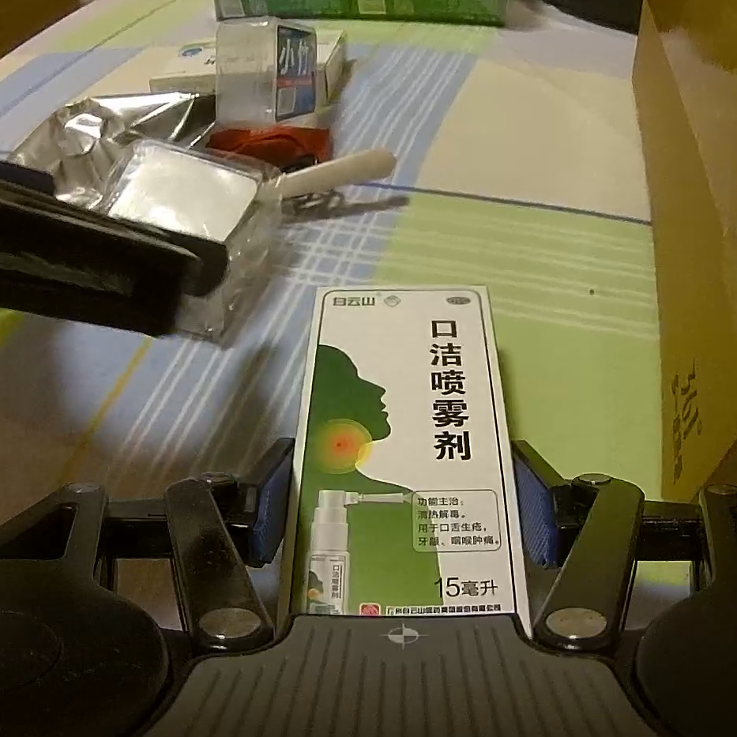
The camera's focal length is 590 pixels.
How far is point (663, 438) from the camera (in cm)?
17.3
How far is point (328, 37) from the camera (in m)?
0.366
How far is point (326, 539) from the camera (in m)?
0.111
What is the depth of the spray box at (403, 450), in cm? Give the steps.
True span ~ 4.7 cm
Edge pixels: (296, 442), (511, 460)
Span in pixels = sqrt((511 - 296)**2 + (460 - 442)**2) = 216 px
Distance from the camera = focal length * true span / span in pixels = 590 * 4.7 / 216 = 12.8 cm
